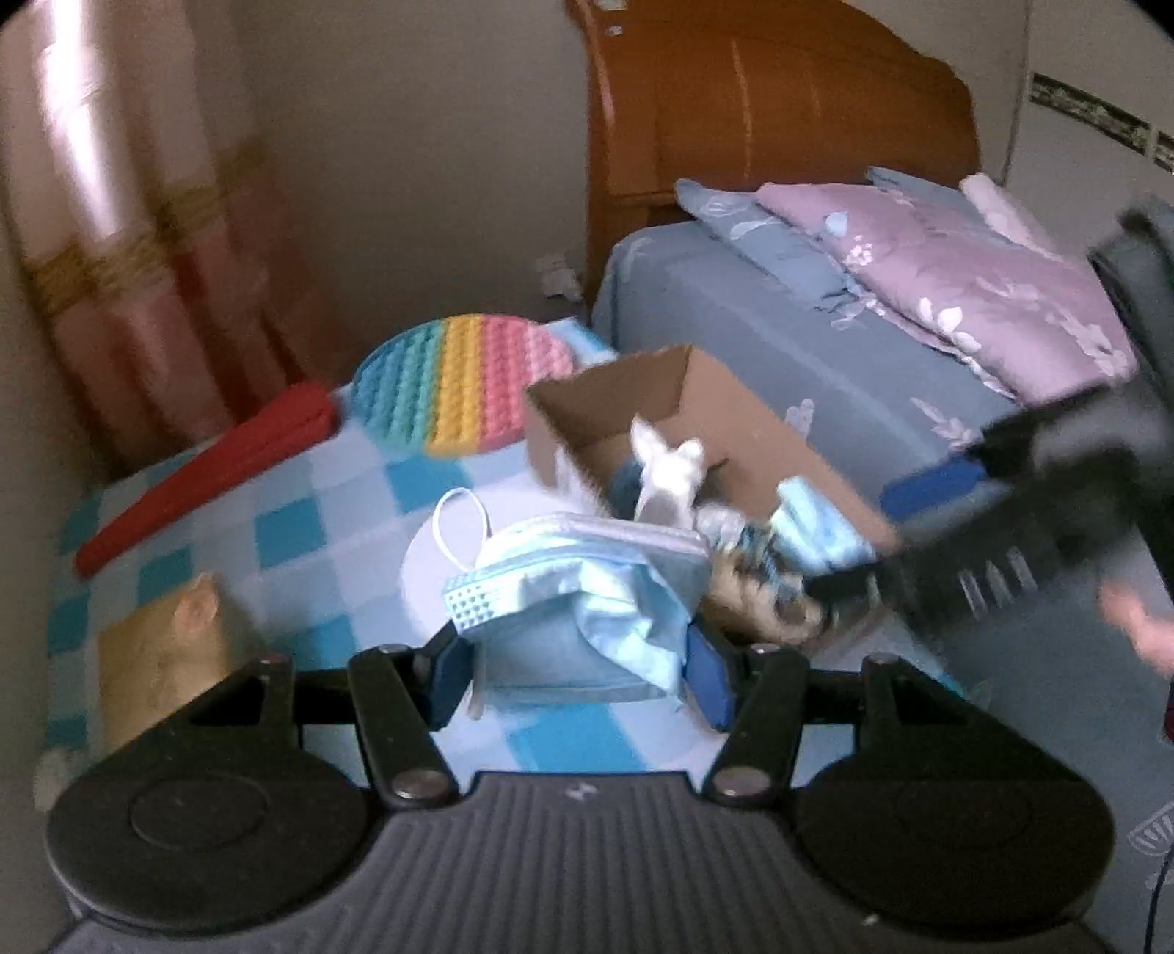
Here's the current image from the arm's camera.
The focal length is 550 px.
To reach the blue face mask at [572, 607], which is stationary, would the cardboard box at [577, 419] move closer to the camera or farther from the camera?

Closer

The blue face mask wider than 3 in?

No

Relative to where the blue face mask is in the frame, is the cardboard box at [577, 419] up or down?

Up

